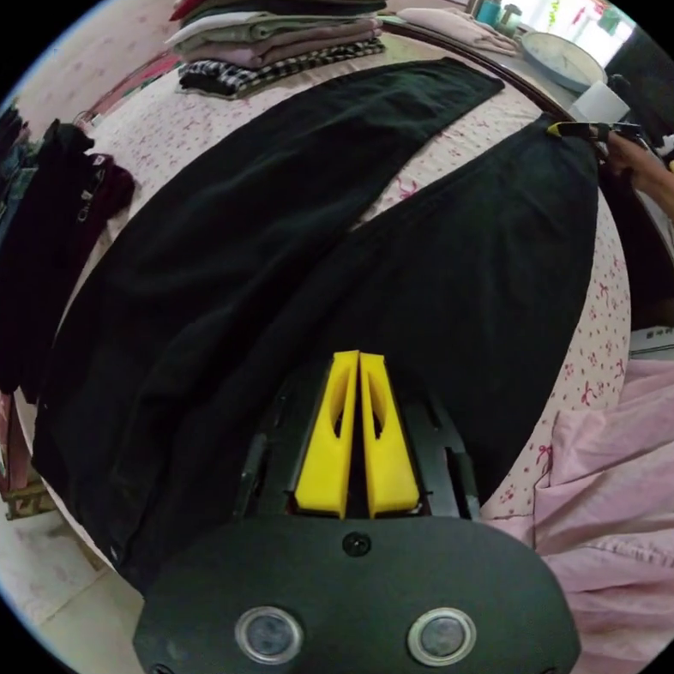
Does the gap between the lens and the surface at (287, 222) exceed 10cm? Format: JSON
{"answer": true}

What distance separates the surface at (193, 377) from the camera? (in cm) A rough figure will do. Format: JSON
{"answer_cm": 19}

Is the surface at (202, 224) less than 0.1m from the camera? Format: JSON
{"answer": false}

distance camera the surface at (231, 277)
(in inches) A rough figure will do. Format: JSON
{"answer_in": 9}

